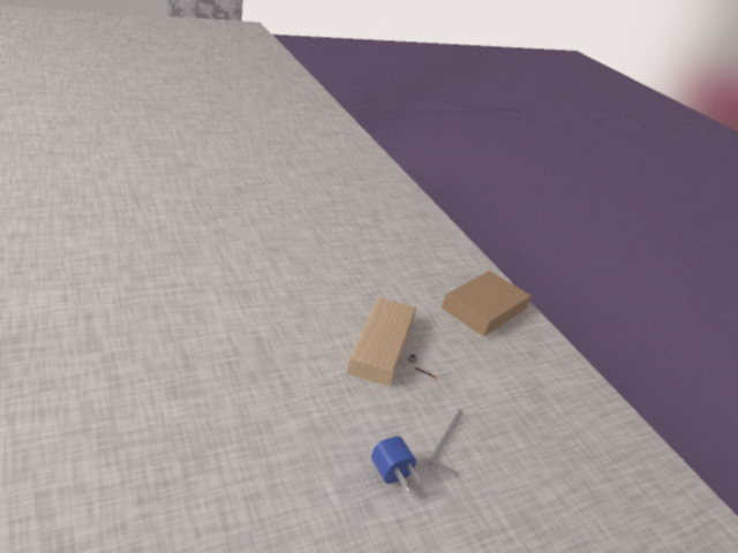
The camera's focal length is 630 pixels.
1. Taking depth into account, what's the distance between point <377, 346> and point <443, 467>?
0.149m
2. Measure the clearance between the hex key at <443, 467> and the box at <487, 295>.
0.134m
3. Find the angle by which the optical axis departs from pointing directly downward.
56°
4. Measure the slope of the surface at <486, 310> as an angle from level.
0°
